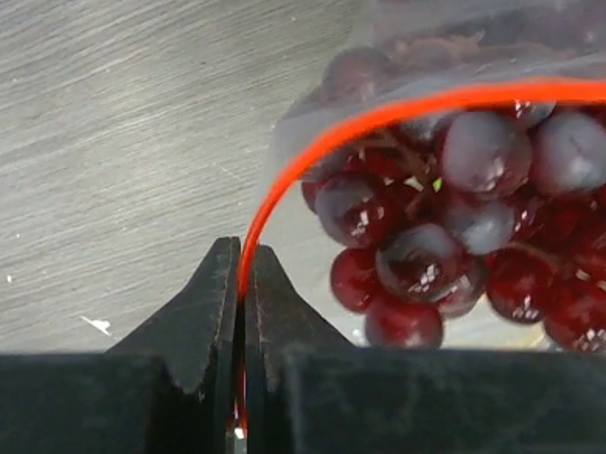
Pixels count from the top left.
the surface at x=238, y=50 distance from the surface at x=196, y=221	0.111 m
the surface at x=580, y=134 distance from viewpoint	0.144 m
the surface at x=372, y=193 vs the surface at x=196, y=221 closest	the surface at x=372, y=193
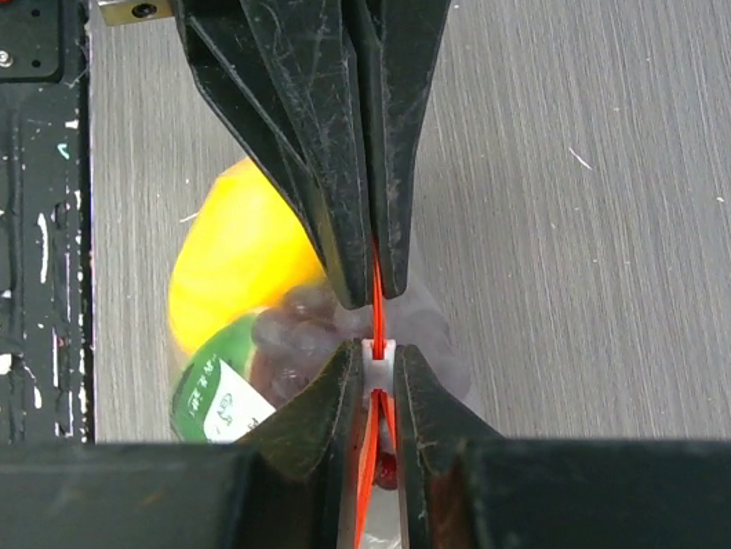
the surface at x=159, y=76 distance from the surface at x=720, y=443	0.452 m
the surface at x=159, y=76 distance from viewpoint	0.416 m
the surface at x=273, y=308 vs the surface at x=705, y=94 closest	the surface at x=273, y=308
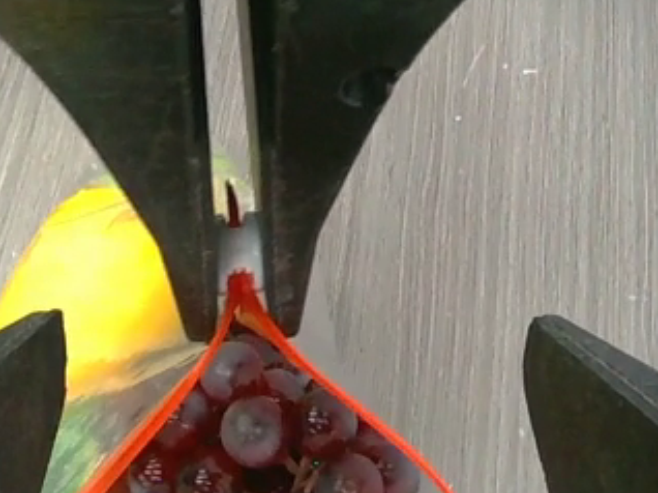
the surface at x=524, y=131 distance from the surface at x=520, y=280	0.100 m
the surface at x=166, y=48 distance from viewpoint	0.094 m
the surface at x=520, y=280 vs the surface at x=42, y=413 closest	the surface at x=42, y=413
